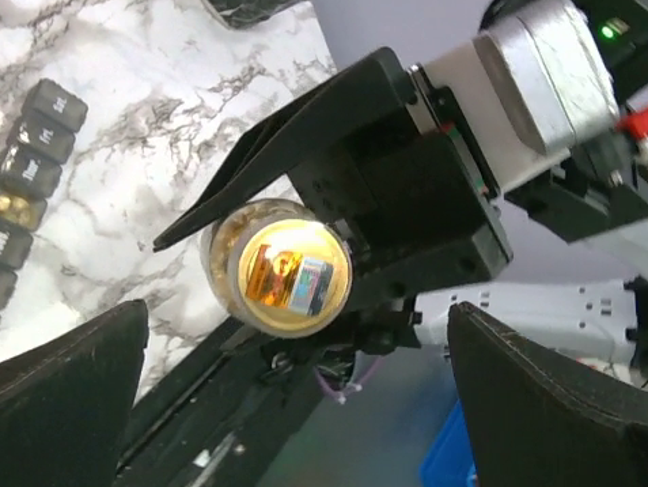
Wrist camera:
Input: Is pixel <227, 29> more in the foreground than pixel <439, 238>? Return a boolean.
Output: False
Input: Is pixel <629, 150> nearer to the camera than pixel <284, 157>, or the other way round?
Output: I'd say pixel <629, 150>.
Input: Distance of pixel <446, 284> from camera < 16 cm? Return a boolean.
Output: False
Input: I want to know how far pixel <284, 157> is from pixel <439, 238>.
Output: It's about 7.0 cm.
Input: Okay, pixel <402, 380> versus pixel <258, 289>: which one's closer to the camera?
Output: Pixel <258, 289> is in front.
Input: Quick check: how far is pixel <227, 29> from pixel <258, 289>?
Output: Looks like 49.1 cm.
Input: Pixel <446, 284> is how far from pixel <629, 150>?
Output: Roughly 8.2 cm.
